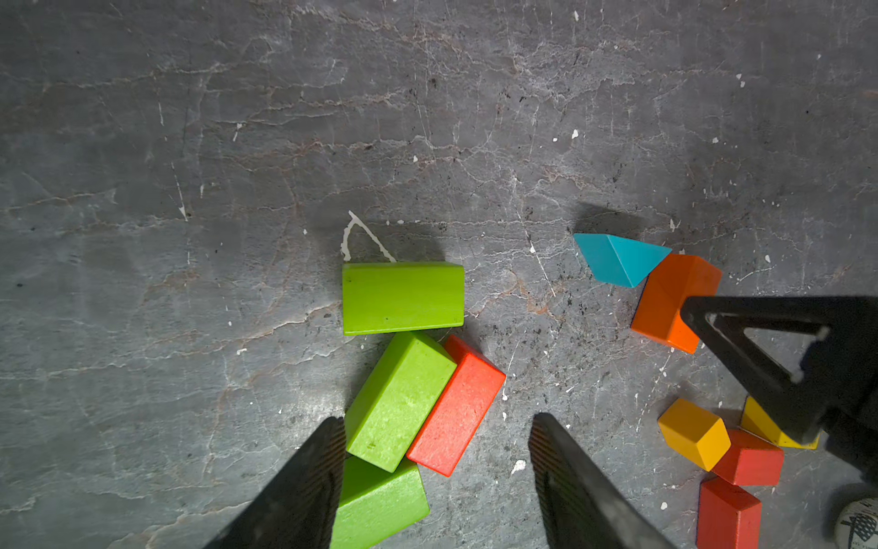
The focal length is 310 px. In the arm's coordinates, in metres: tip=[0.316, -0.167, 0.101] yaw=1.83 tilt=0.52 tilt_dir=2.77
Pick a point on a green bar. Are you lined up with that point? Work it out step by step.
Green bar: pixel (399, 399)
Where the gripper would land: (399, 368)
Gap right in the image ≈ 0.000 m
Gap up in the image ≈ -0.015 m
Image right, in the arm's axes = (cos(yaw), sin(yaw)) = (cos(1.83), sin(1.83)) = (-0.256, 0.967)
Image up, in the arm's axes = (-sin(yaw), cos(yaw)) = (-0.967, -0.256)
Move = gap right * image right + gap up * image up = 0.000 * (-0.256, 0.967) + (-0.015) * (-0.967, -0.256) = (0.015, 0.004) m
Target = tip + move = (0.316, -0.167) + (0.015, 0.004) = (0.331, -0.163) m
Length of the move = sqrt(0.015^2 + 0.004^2) = 0.016 m
Lined up (within 0.02 m)? 0.016 < 0.02, so yes
